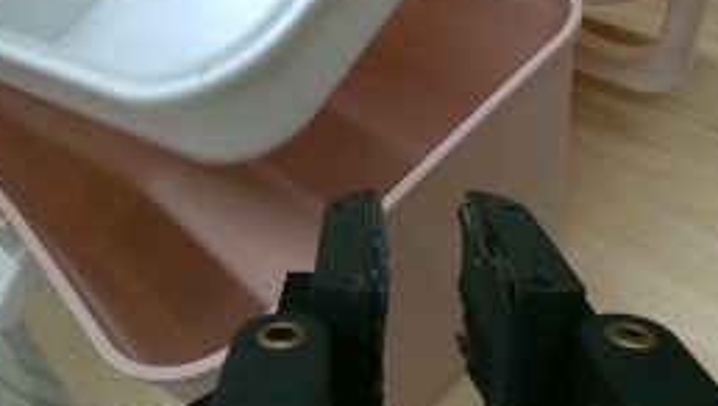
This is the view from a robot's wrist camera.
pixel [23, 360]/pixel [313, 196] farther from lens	Pixel [23, 360]
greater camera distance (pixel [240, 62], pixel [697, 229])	Pixel [697, 229]
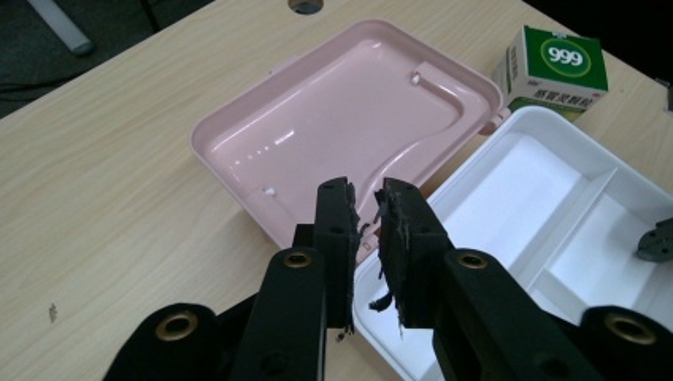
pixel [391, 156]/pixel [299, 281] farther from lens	Pixel [391, 156]
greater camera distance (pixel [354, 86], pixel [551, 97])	Pixel [551, 97]
